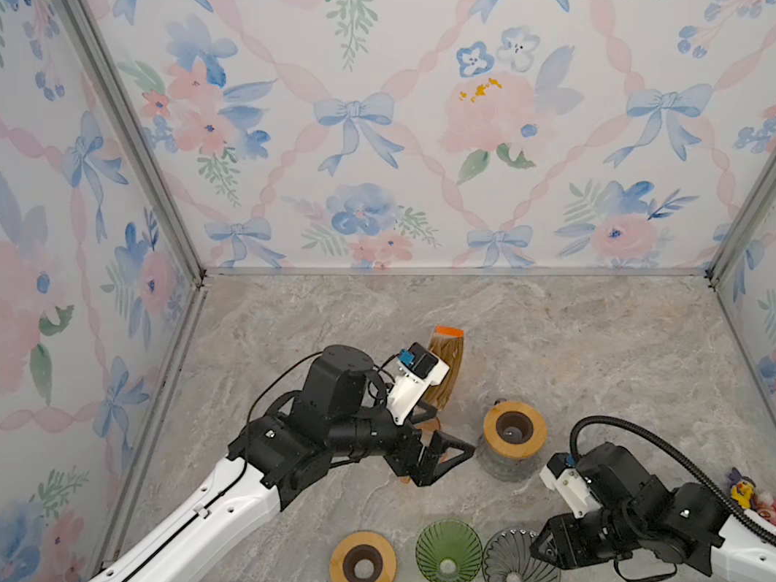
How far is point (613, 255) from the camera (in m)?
1.27
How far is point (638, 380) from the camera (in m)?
1.06
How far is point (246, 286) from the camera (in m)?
1.23
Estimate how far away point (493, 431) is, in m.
0.87
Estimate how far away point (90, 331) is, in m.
0.89
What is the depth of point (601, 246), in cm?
124.2
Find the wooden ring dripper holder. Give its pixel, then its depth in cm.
(528, 448), 85.2 cm
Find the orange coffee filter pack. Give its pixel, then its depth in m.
(447, 344), 1.010 m
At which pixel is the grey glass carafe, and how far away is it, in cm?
(504, 467), 89.7 cm
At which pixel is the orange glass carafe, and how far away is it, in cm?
(428, 431), 63.9 cm
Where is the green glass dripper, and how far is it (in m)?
(449, 554), 0.832 m
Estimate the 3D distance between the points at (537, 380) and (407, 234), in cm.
43.2
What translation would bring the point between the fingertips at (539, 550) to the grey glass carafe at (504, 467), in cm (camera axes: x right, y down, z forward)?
-3.6, -9.2, 11.0
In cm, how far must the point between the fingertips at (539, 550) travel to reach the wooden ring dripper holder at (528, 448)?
14.9
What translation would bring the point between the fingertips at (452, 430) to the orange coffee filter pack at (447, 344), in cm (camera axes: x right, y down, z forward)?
0.4, -10.6, 29.0
